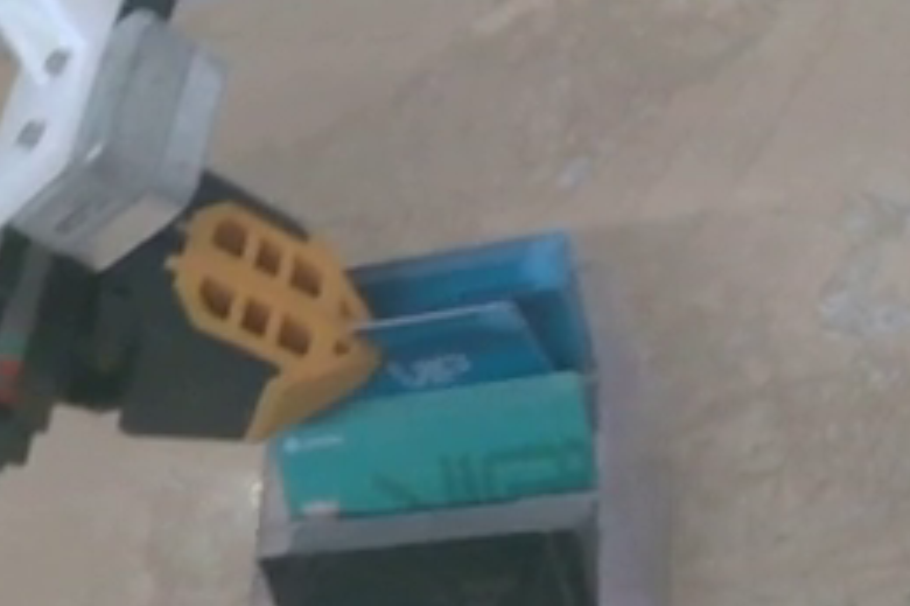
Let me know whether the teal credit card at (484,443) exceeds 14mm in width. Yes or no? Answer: yes
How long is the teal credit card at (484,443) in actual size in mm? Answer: 88
